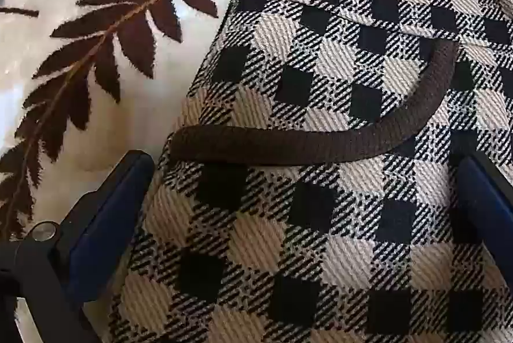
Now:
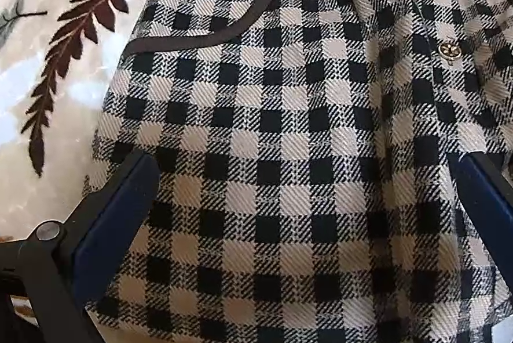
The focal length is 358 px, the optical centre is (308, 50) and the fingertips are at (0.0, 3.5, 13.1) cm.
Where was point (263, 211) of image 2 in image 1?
out of view
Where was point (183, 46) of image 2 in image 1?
[307, 155]
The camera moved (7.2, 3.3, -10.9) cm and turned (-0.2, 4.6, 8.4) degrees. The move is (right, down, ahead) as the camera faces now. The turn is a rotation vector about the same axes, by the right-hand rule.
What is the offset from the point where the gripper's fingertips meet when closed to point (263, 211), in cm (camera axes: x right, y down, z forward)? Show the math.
Same point in image 1: out of view, so can't triangulate
Estimated depth ≈ 15.9 cm
Right of the camera ≈ -2.2 cm
Down from the camera ≈ 7.7 cm
Offset = (right, down, depth) - fingertips = (-2.2, 7.7, 15.9) - (0.0, 3.5, 13.1) = (-2.2, 4.2, 2.8) cm
If I closed now, would that point be between the fingertips? no
